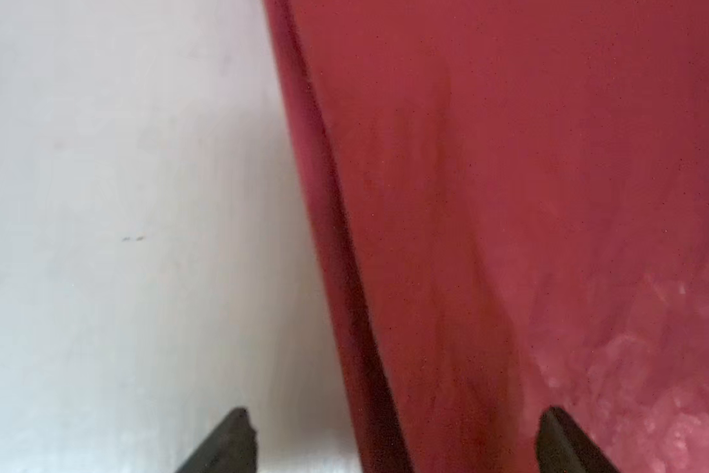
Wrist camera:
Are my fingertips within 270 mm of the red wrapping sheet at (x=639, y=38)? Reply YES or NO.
YES
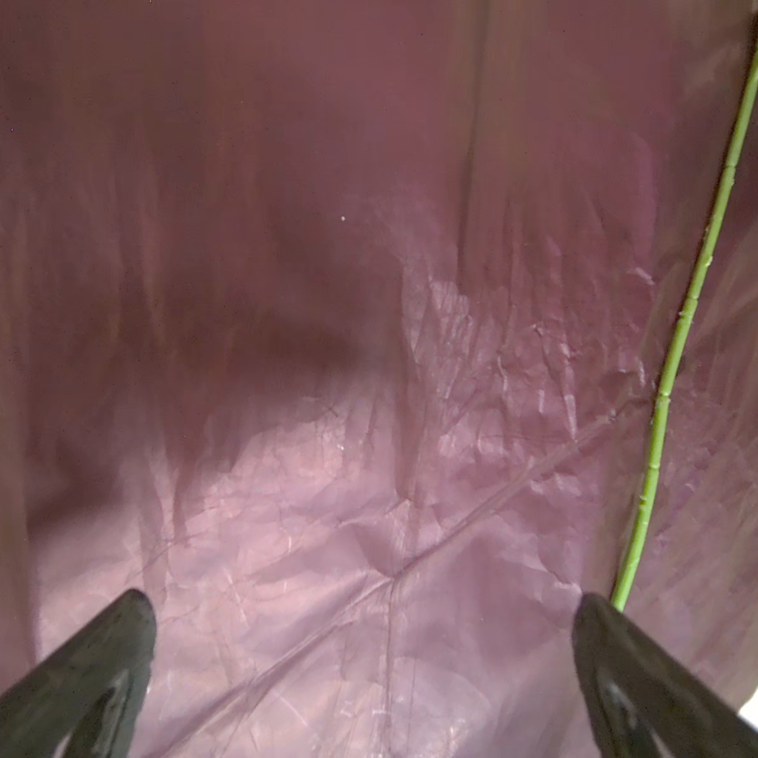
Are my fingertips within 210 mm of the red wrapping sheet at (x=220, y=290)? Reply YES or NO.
YES
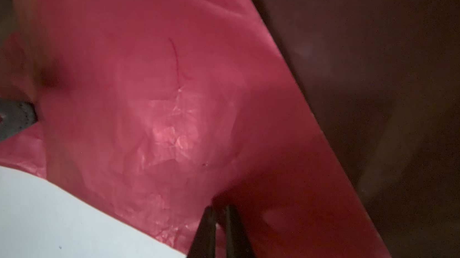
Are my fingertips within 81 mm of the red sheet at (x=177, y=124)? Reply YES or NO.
YES
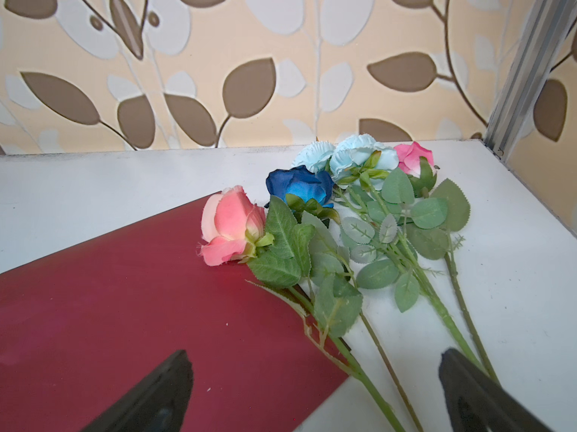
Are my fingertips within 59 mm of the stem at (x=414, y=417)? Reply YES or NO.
NO
